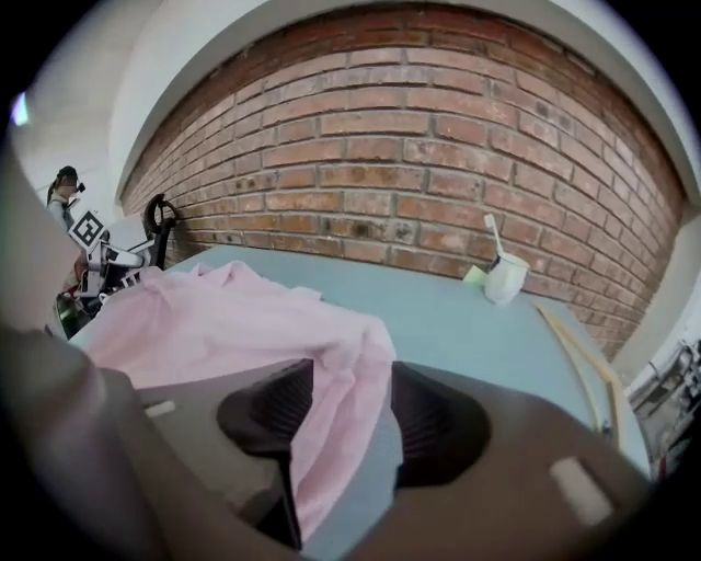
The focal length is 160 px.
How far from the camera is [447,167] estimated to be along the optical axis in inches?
10.44

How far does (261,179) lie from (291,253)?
0.23 meters

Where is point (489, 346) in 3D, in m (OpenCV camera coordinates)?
(0.199, 0.097, 0.190)

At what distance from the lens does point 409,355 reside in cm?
18.8

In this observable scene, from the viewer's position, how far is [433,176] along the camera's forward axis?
0.28 meters

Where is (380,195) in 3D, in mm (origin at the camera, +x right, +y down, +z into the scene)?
(62, -183, 333)

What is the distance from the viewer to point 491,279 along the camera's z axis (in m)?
0.27

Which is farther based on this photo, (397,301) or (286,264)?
(286,264)

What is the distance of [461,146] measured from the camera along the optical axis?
23.6cm

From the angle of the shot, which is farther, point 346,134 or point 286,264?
point 286,264

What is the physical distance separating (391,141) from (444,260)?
0.28 meters

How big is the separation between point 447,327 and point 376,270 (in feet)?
0.68

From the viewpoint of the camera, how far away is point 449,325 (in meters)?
0.23

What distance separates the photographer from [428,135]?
9.68 inches

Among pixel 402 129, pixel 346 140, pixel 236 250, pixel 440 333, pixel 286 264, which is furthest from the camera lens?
pixel 236 250

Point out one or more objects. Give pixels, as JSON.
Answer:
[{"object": "pink cloth", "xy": [330, 407]}]

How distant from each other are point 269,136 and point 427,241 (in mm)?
481

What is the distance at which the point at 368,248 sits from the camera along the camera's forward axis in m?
0.40
